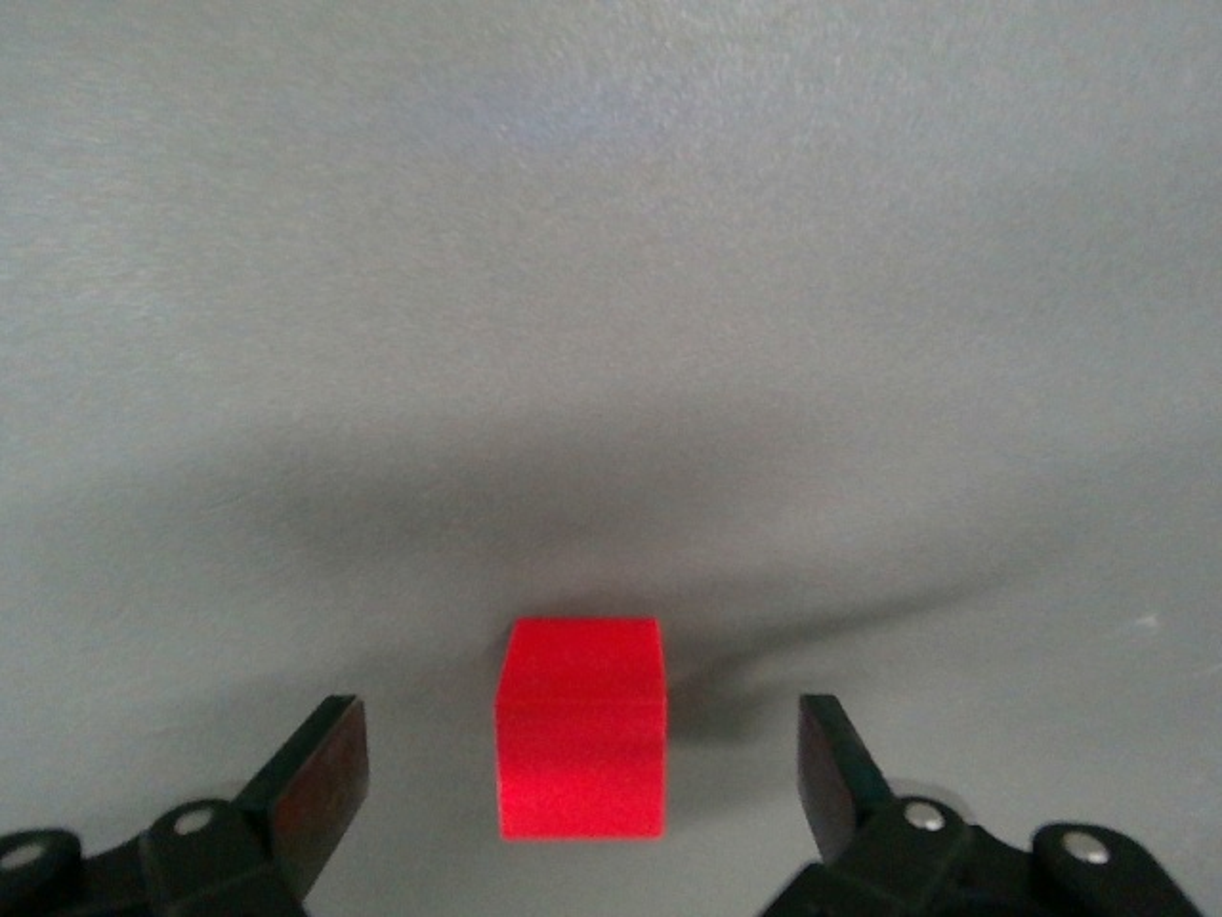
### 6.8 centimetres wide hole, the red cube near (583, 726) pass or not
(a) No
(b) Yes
b

